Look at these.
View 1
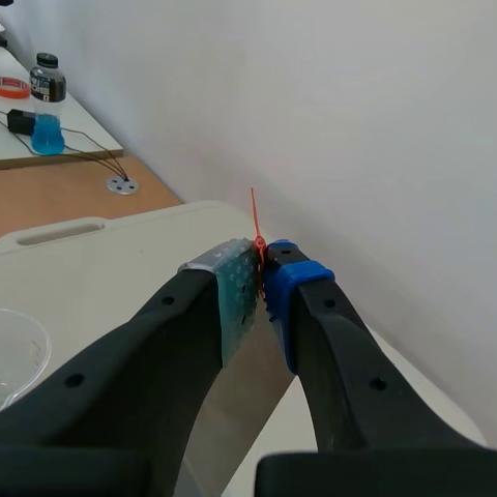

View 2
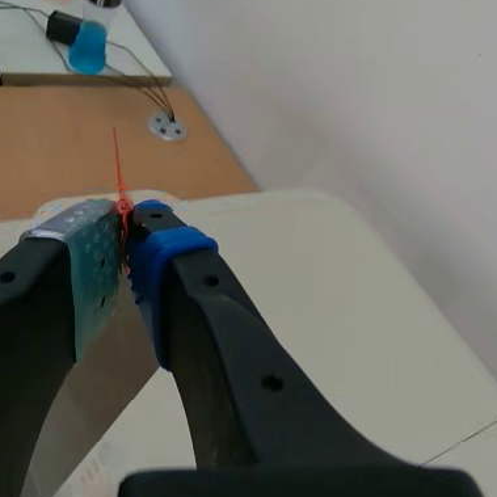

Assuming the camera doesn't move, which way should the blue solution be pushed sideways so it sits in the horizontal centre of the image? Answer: right
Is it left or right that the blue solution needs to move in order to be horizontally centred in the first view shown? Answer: right
